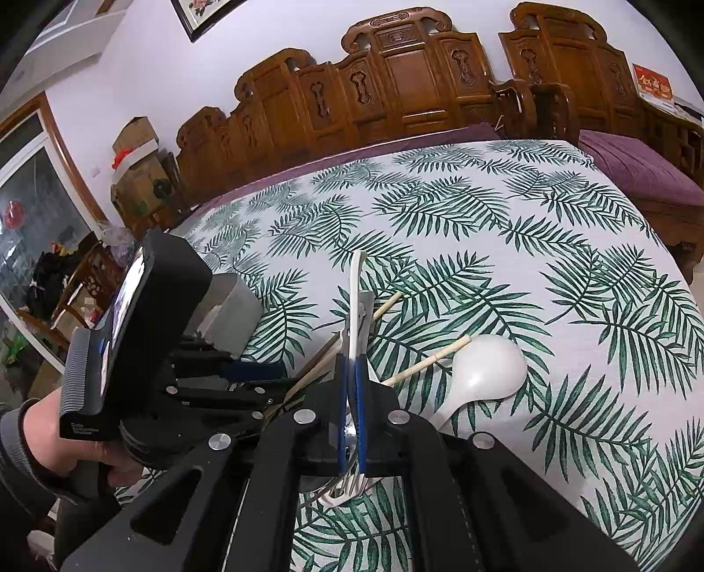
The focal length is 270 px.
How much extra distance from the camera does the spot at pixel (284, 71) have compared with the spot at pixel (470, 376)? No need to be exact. 86 centimetres
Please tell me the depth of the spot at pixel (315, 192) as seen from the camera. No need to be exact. 55 centimetres
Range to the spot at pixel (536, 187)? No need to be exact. 30 centimetres
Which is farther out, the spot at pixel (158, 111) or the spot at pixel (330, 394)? the spot at pixel (158, 111)
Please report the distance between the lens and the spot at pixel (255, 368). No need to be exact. 20 centimetres
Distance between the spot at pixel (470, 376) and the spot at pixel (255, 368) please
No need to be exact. 16 centimetres
